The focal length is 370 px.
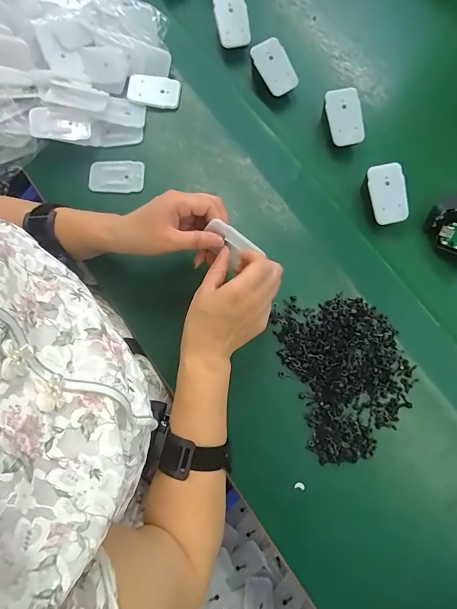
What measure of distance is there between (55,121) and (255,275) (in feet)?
1.065

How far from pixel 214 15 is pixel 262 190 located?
25.6cm

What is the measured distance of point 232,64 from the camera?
0.516 meters

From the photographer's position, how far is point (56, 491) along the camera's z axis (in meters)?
0.195

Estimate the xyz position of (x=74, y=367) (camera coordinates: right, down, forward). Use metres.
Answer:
(-0.105, 0.043, 0.251)

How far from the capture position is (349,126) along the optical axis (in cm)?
46.7

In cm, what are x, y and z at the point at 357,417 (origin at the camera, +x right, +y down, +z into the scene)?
(14.4, 12.6, 41.0)

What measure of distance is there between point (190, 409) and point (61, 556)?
7.09 inches

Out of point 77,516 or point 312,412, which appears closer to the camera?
point 77,516

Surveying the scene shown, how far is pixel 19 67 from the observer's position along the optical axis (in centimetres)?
44.3

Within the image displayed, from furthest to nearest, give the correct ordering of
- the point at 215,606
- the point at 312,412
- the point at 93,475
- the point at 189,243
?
1. the point at 215,606
2. the point at 312,412
3. the point at 189,243
4. the point at 93,475

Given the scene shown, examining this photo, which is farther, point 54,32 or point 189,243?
point 54,32

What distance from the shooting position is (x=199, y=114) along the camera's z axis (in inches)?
19.39

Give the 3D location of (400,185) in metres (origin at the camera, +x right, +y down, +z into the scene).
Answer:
(0.207, -0.143, 0.440)

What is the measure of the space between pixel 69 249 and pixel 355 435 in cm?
36.7

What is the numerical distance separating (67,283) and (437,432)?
0.412m

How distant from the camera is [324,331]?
428 mm

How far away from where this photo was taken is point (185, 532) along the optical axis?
0.313 metres

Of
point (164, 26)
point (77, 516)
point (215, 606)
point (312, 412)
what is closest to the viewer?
point (77, 516)

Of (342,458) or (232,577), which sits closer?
(342,458)

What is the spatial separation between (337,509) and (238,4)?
0.632 meters

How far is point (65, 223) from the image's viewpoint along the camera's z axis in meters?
0.378

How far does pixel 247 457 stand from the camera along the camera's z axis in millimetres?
410
